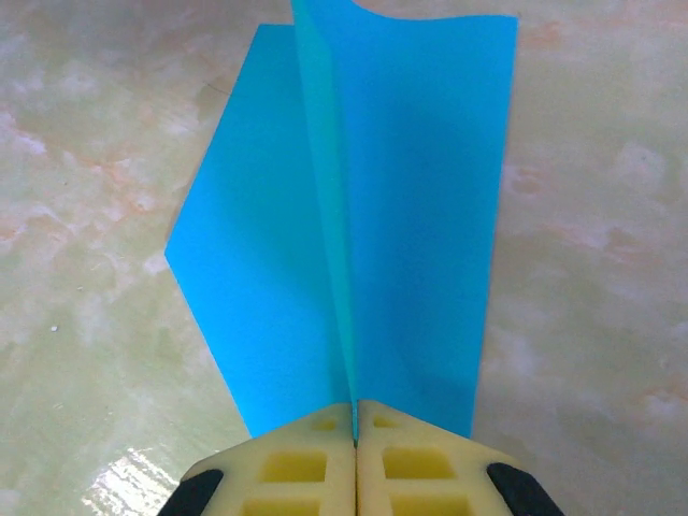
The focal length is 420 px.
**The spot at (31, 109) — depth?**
It's roughly 16.9 cm from the lens.

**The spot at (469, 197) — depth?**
It's roughly 12.3 cm from the lens.

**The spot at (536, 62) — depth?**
It's roughly 13.8 cm from the lens.

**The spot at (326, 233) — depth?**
It's roughly 12.6 cm from the lens.

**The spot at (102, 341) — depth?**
It's roughly 12.6 cm from the lens.

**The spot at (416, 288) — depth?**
It's roughly 11.5 cm from the lens.

